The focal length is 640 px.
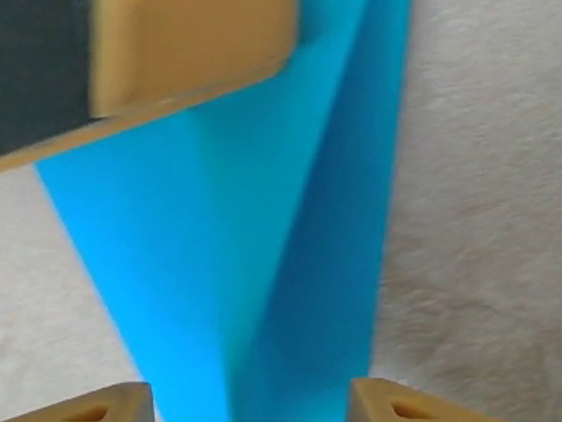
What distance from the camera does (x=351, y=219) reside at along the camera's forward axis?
0.387 feet

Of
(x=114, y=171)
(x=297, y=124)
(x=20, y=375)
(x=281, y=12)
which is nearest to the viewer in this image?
(x=281, y=12)

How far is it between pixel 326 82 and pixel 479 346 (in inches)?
2.06

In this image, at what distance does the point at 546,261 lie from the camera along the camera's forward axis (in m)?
0.103

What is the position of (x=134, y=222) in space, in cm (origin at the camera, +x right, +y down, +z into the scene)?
(-3.3, 0.3, 14.5)

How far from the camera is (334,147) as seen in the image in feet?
0.386

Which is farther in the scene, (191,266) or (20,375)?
(20,375)

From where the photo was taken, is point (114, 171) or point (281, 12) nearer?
point (281, 12)

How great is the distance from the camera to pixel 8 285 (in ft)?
0.550

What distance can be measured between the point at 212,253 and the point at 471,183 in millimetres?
54

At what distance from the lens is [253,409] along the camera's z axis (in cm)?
13.0

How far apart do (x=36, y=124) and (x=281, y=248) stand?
0.059 meters

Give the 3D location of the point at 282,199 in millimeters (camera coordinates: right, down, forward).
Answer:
(0, -2, 124)

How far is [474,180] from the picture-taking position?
0.108 metres

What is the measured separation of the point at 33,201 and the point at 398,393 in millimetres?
111

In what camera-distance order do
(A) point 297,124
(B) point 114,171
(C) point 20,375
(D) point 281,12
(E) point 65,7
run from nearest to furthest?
1. (E) point 65,7
2. (D) point 281,12
3. (A) point 297,124
4. (B) point 114,171
5. (C) point 20,375

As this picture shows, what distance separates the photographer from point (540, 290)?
104 mm

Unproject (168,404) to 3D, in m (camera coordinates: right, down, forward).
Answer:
(-0.025, 0.043, 0.143)

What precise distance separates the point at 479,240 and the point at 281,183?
0.038 meters

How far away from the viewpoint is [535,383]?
4.14 inches

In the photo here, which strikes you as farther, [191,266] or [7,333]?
[7,333]

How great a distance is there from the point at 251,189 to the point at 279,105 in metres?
0.018

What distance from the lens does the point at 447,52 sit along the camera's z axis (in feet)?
0.356
